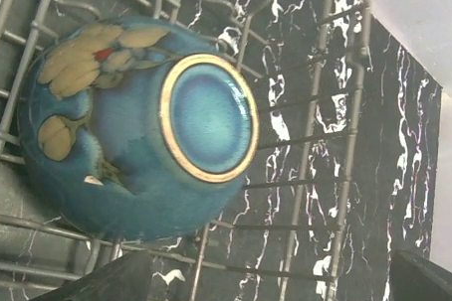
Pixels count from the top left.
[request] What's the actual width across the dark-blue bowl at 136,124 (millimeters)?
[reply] about 110 millimeters
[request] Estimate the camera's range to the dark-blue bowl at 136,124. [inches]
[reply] about 7.1 inches
